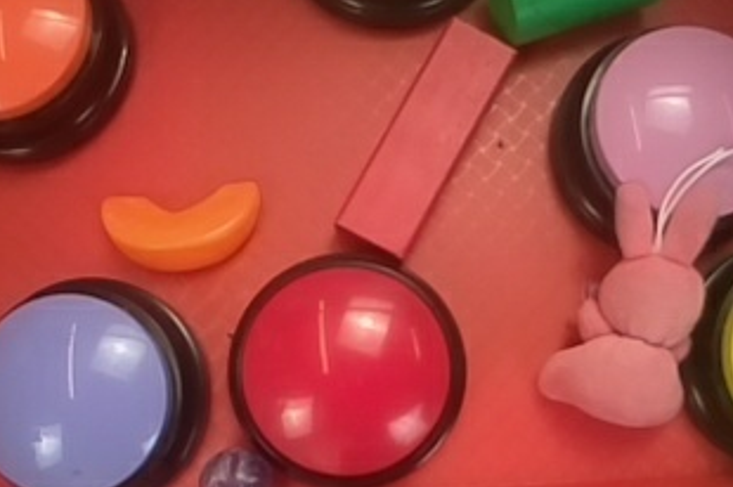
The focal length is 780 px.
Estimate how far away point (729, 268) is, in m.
0.28
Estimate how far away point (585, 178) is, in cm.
28.1
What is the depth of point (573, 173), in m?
0.28
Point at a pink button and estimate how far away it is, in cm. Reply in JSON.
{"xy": [686, 117], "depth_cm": 26.7}
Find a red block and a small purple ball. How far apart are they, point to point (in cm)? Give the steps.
Red block: pixel (426, 138), depth ≈ 28.8 cm
Small purple ball: pixel (237, 483), depth ≈ 27.6 cm
Gap in the image plane ≈ 14.3 cm
Depth gap = 28.8 − 27.6 = 1.2 cm
Straight-line distance = √(gap in the image plane² + depth gap²) = √(14.3² + 1.2²) = 14.4 cm
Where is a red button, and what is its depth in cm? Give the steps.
Pixel: (348, 367)
Edges: (238, 334), (458, 407)
Span in pixels = √((458 − 238)² + (407 − 334)²) = 232 px
Physical span ≈ 8.2 cm
Distance from the camera = focal length × physical span / span in pixels = 780 × 8.2 / 232 = 27.6 cm
